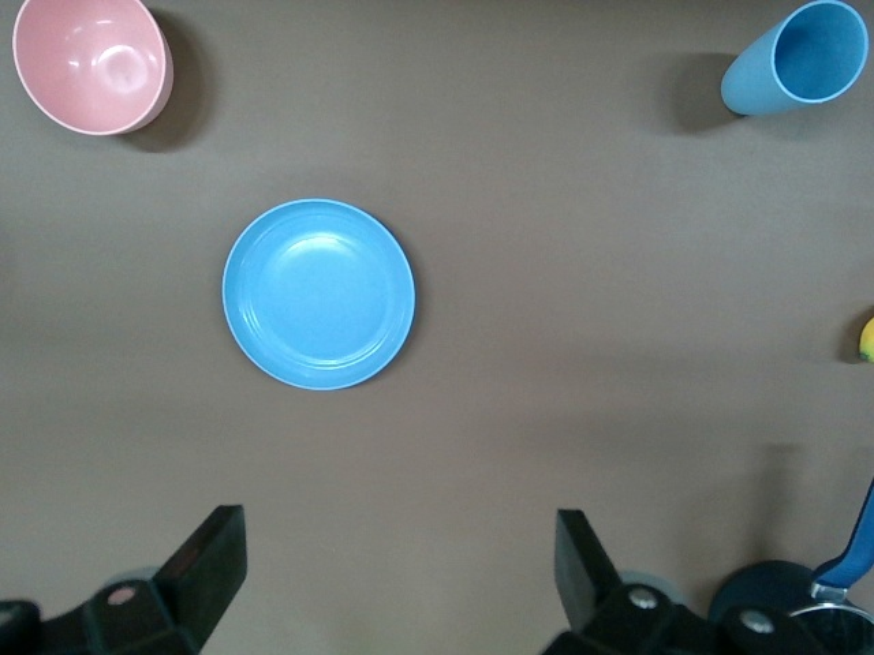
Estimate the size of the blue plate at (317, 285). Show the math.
Actual size ≈ 19.8 cm
Opposite edges: (223, 294), (414, 294)
Size in the image = 414 - 223 = 191 px
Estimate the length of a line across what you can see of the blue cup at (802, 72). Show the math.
Actual size ≈ 8.0 cm
Opposite edges: (770, 29), (824, 101)
Size in the image = √((824 - 770)² + (101 - 29)²) = 90 px
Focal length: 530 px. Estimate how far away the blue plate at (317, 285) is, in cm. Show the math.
Depth = focal length × actual size / size in the image = 530 × 19.8 / 191 = 54.9 cm
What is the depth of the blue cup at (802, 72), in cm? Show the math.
Depth = focal length × actual size / size in the image = 530 × 8.0 / 90 = 47.1 cm
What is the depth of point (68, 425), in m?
0.59
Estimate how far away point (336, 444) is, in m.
0.60
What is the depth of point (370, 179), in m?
0.54
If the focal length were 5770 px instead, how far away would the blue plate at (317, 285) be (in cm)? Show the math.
Depth = focal length × actual size / size in the image = 5770 × 19.8 / 191 = 598.1 cm
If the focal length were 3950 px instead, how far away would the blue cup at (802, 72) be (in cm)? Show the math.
Depth = focal length × actual size / size in the image = 3950 × 8.0 / 90 = 351.1 cm
